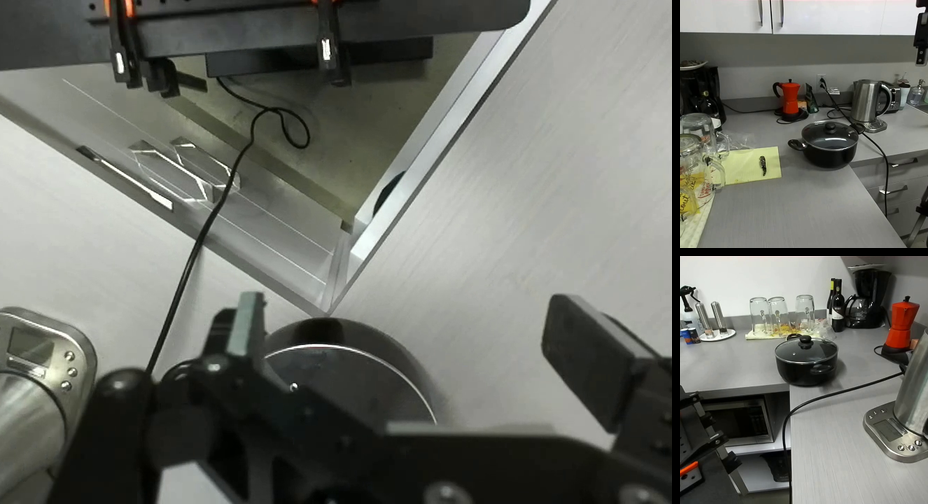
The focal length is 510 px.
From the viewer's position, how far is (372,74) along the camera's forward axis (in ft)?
4.644

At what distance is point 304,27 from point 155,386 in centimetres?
46.4

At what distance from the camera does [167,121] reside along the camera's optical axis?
114.1cm

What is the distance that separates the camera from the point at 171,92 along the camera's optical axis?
23.25 inches

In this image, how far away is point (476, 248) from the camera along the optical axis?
23.94 inches

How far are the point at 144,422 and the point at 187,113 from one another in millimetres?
1429

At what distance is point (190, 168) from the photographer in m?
0.906

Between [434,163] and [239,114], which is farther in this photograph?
[239,114]

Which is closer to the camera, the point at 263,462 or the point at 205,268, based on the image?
the point at 263,462

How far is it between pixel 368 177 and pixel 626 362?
1378 millimetres

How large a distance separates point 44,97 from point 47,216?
25.0 centimetres

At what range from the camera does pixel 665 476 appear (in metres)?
0.080

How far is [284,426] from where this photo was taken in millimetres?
89

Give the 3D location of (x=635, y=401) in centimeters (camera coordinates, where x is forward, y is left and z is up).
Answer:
(10.1, -5.6, -2.8)

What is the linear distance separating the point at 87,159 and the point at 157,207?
10.5cm

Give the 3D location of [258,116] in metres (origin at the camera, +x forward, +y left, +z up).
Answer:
(1.436, 0.219, 0.379)

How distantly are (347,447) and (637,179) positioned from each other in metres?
0.596

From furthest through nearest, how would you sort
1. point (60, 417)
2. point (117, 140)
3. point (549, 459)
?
point (117, 140), point (60, 417), point (549, 459)

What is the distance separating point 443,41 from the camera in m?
1.383

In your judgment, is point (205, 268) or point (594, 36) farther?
point (205, 268)

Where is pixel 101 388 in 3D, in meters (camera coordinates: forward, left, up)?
(0.103, 0.048, -0.028)

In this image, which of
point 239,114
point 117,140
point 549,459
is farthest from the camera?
point 239,114

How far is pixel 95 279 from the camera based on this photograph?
2.124 feet
